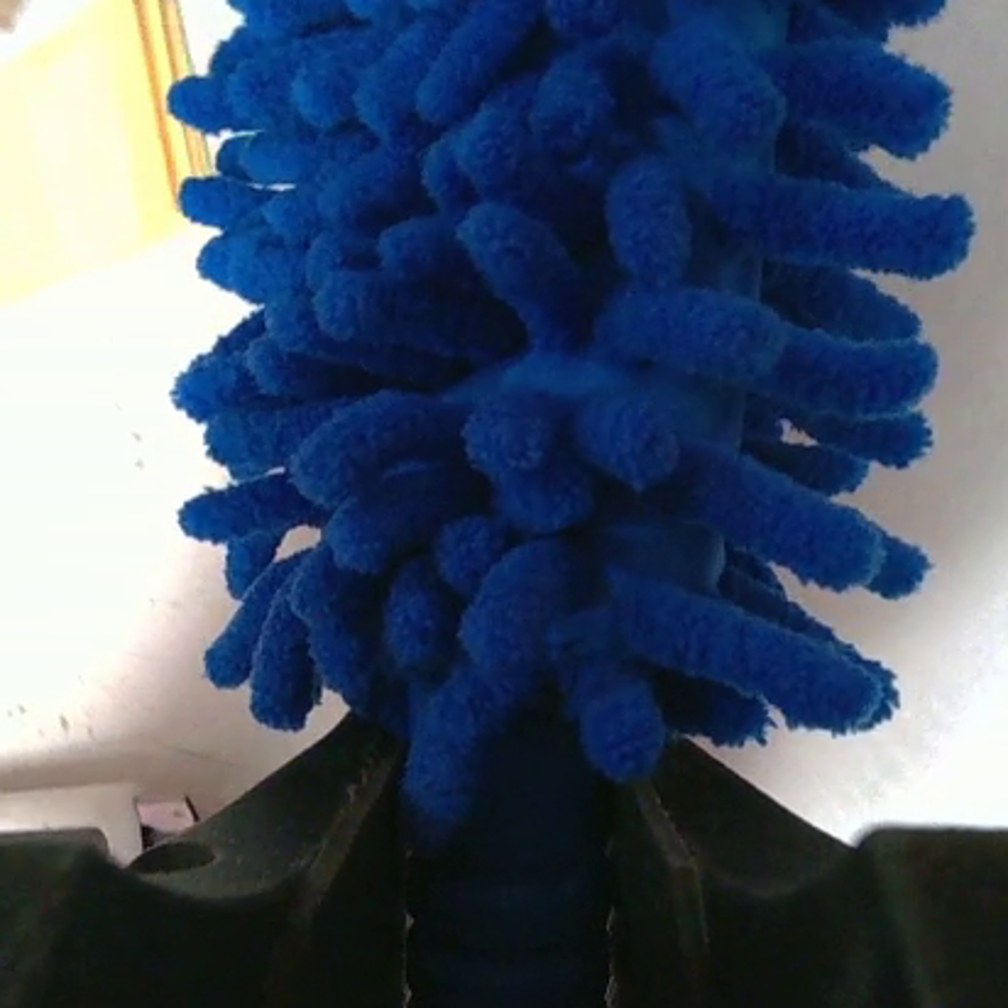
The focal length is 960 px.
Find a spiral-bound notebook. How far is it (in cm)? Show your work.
Position in the image: (74, 160)
Edges: (56, 33), (108, 262)
Size in the image = √((108 - 56)² + (262 - 33)²) = 235 px
Physical size ≈ 5.2 cm
Depth = focal length × physical size / size in the image = 960 × 5.2 / 235 = 21.2 cm
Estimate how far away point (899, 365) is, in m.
0.095
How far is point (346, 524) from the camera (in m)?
0.099
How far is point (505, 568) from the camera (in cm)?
9.7
